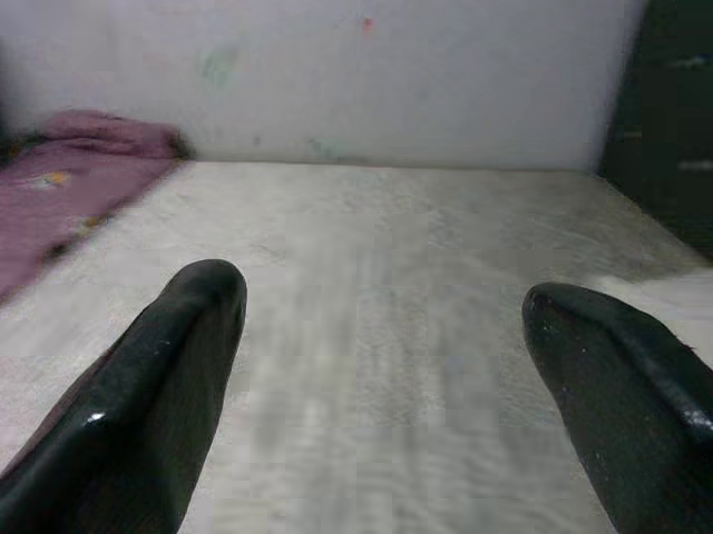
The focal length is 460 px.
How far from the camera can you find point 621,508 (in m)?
0.07

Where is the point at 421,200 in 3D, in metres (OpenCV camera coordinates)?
(0.161, -0.159, 1.155)

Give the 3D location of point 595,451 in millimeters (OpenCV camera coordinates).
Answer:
(41, 32, 77)

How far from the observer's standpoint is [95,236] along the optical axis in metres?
0.97

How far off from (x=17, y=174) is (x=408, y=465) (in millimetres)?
1281

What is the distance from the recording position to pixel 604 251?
3.079 ft

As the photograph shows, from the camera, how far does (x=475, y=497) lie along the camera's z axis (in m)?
0.47

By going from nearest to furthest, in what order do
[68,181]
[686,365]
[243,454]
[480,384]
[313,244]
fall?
1. [686,365]
2. [243,454]
3. [480,384]
4. [313,244]
5. [68,181]

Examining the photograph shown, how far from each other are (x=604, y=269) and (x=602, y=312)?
2.989 feet

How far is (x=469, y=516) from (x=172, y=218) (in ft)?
2.89

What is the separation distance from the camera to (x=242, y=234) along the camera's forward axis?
0.98 meters

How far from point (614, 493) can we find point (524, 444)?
514mm

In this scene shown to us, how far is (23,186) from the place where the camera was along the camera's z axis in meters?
1.14

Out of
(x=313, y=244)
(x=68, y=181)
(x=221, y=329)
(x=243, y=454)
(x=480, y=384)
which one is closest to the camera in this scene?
(x=221, y=329)

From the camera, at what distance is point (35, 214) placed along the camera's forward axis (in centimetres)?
99.7

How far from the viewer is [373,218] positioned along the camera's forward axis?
105.5 centimetres

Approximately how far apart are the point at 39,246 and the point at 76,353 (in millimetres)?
345

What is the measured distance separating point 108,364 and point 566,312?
0.08 metres

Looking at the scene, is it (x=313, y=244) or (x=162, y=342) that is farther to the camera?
(x=313, y=244)

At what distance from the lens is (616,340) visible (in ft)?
0.23

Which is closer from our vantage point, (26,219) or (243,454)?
(243,454)

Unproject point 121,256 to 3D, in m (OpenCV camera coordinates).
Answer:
(-0.469, -0.013, 0.897)

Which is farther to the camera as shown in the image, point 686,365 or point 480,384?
point 480,384
